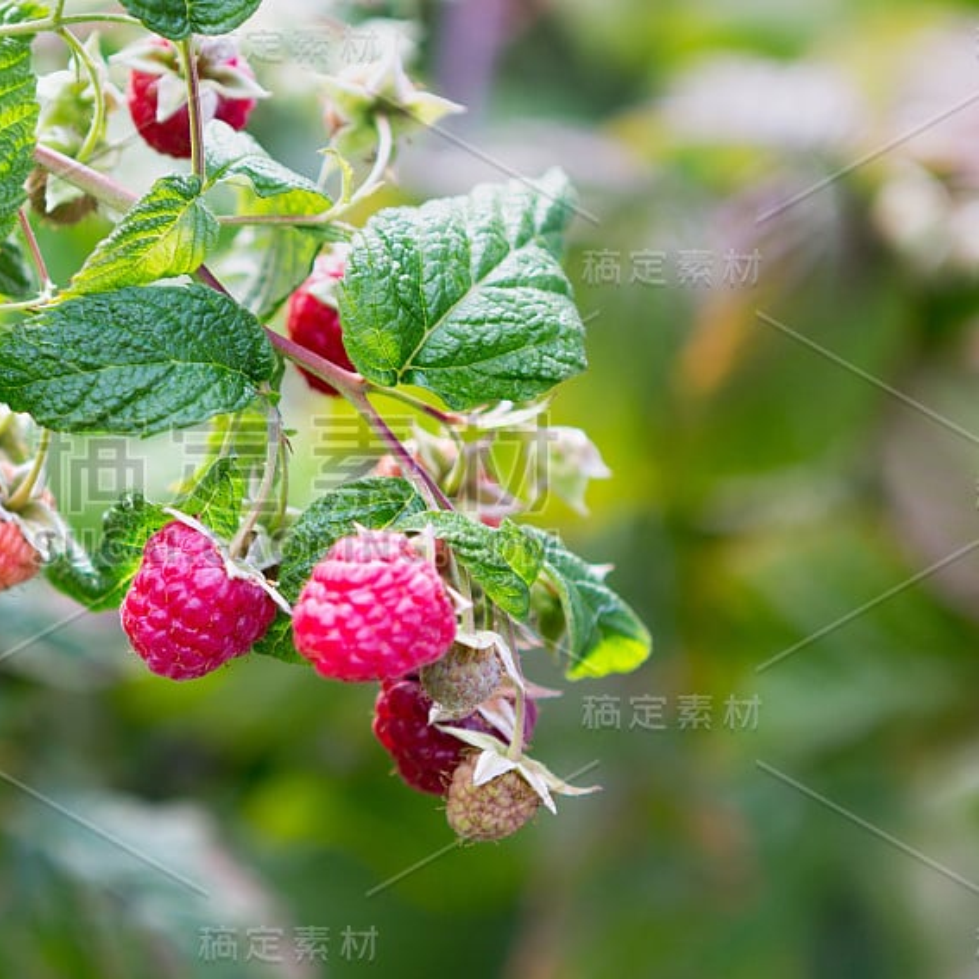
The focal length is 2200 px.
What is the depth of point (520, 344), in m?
0.286
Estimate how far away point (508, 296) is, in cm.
29.2
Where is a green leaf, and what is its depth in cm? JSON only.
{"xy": [130, 361], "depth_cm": 27.4}
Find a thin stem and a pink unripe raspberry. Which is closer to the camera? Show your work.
Thin stem: at (353, 397), depth ~ 29.0 cm
Pink unripe raspberry: at (373, 610), depth ~ 25.9 cm
Depths: 25.9 < 29.0
Closer: pink unripe raspberry
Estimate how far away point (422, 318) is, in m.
0.287
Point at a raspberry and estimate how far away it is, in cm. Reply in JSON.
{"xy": [190, 606], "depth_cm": 27.8}
